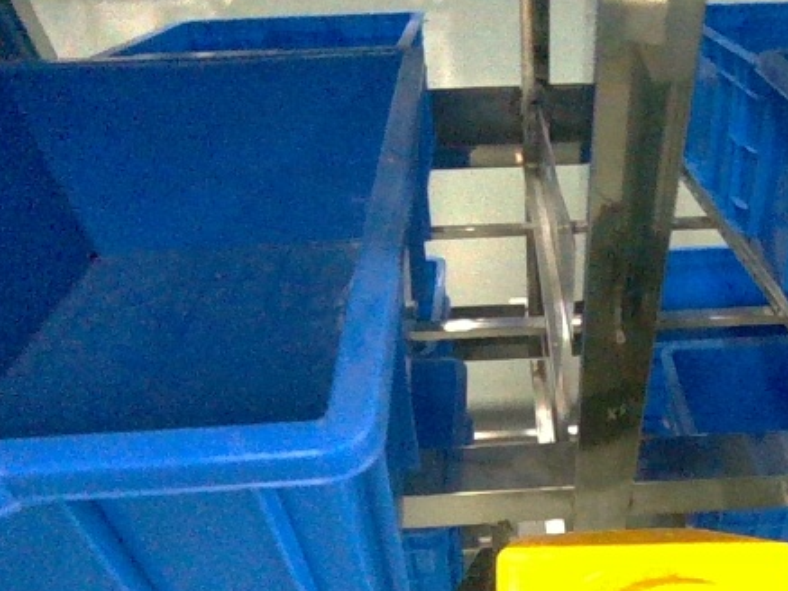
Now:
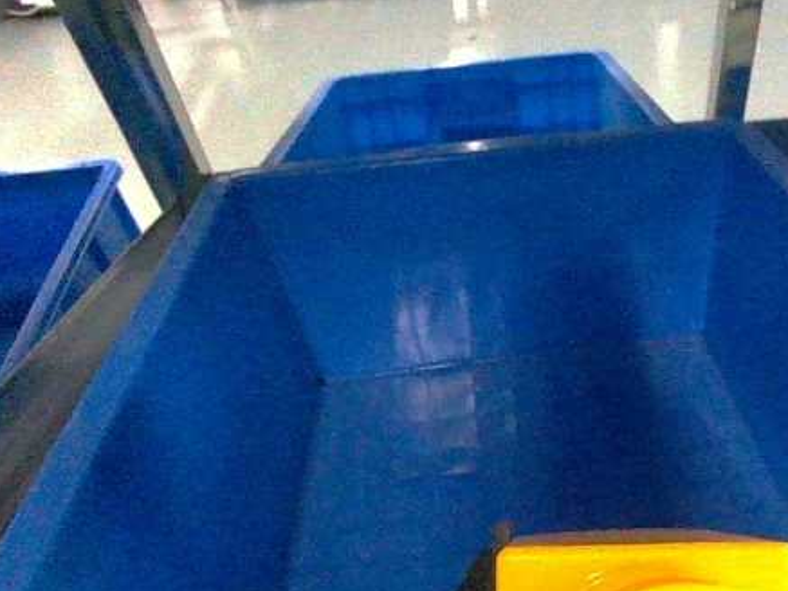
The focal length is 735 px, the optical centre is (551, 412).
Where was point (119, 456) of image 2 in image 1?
out of view
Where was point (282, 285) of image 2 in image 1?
[37, 166]
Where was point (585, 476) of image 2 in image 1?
[272, 338]
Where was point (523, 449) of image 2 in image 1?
[232, 317]
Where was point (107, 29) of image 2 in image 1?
out of view
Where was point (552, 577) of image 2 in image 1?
moved
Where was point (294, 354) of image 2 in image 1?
[47, 227]
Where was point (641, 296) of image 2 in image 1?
[362, 201]
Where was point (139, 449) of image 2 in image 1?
out of view
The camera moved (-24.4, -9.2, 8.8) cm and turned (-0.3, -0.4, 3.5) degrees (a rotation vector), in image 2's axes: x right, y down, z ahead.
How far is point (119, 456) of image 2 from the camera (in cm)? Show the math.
In image 1: out of view, so can't triangulate
Depth: about 29.0 cm
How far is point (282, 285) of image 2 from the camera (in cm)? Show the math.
In image 1: (37, 166)
Lens distortion: small
Without the rotation = (37, 166) rotated by (0.3, 0.4, -3.5) degrees = (30, 195)
Parallax in x = 30 - 282 = -252 px
Pixels from centre = 30 - 551 = -521 px
Depth = (focal length * move right - pixels from centre * move ahead) / parallax = (735 * (-24.4) - (-521) * 8.8) / (-252) = (-17934 - (-4584.8)) / (-252) = -13349.2 / (-252) = 53.0 cm
